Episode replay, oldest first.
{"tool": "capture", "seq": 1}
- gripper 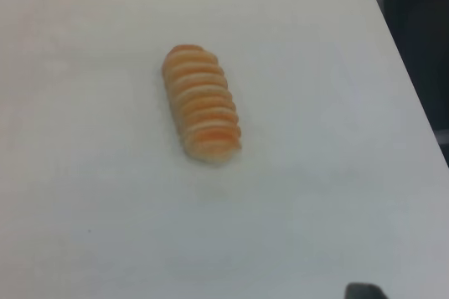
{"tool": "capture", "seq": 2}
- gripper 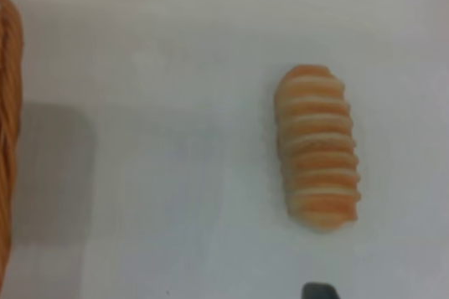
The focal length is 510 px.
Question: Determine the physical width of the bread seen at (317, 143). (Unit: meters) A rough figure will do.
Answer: Around 0.06m.

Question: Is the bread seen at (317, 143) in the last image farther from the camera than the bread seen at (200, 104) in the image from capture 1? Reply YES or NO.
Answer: NO.

